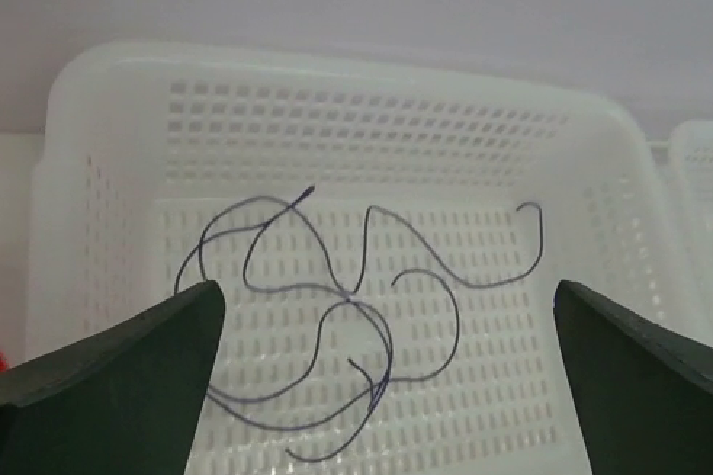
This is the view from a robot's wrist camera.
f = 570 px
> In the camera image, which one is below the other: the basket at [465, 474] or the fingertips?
The basket at [465, 474].
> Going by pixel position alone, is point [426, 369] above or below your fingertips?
Below.
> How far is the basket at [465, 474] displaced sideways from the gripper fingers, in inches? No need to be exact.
2 in right.
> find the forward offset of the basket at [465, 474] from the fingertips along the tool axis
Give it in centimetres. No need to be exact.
3 cm.
